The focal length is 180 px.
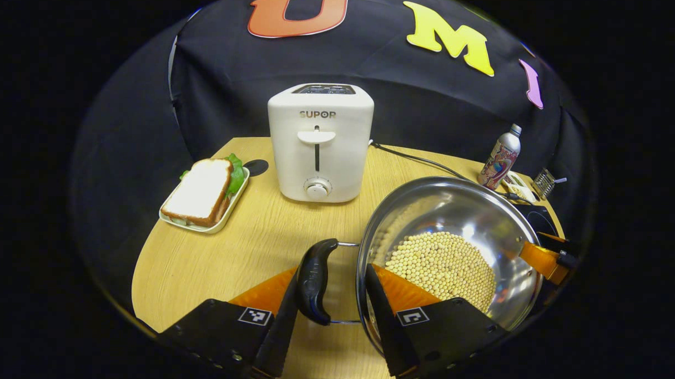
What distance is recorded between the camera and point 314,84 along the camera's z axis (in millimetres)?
273

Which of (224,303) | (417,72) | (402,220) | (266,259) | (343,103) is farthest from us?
(417,72)

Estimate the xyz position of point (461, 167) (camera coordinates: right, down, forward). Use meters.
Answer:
(0.320, -0.070, 0.378)

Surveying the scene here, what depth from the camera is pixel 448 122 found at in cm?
44.1

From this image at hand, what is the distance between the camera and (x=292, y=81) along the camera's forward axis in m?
0.368

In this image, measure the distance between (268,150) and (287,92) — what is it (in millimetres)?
196

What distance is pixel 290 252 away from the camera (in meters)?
0.185

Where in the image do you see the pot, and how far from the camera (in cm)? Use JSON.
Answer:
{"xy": [457, 236], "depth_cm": 20.6}

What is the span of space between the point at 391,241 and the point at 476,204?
5.79 inches

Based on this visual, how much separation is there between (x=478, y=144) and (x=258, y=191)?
0.717 m

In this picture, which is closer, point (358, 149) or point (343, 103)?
point (343, 103)

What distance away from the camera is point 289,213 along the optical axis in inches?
9.10

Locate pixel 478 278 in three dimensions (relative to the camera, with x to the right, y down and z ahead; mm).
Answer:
(186, 132, 149)

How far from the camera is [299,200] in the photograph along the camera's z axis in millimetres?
236

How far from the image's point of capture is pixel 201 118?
14.78 inches

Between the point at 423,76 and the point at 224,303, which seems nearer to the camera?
the point at 224,303

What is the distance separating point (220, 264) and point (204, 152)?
0.475 meters

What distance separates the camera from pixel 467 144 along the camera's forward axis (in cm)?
49.2
